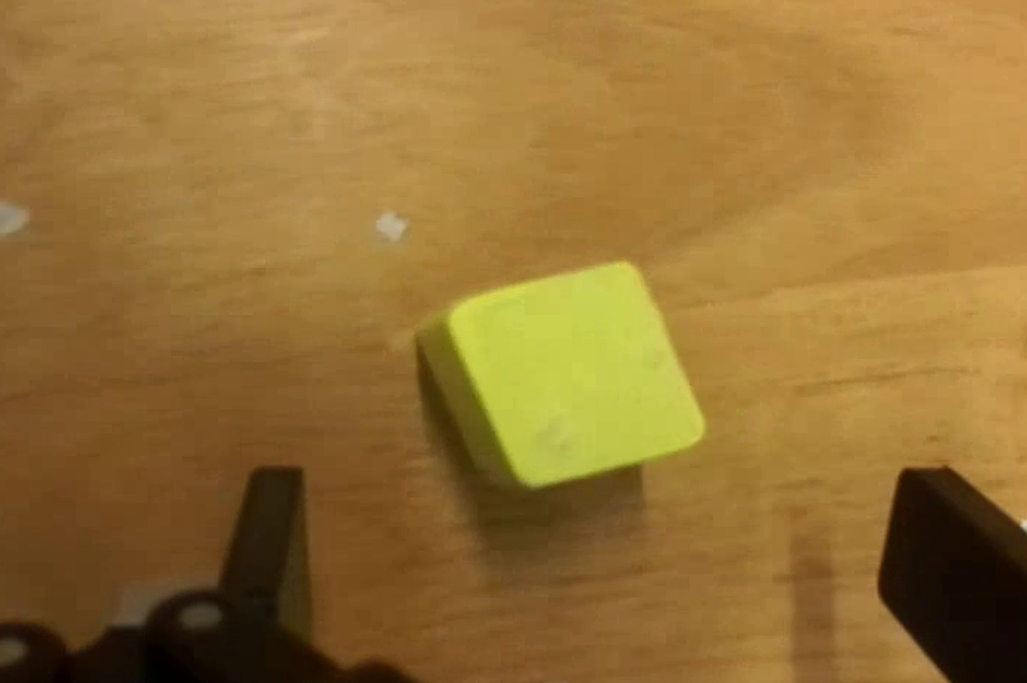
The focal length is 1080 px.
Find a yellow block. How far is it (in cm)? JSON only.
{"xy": [575, 379], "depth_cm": 18.9}
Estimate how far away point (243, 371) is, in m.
0.21
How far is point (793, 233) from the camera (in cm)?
22.1
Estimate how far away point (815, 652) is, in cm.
22.2
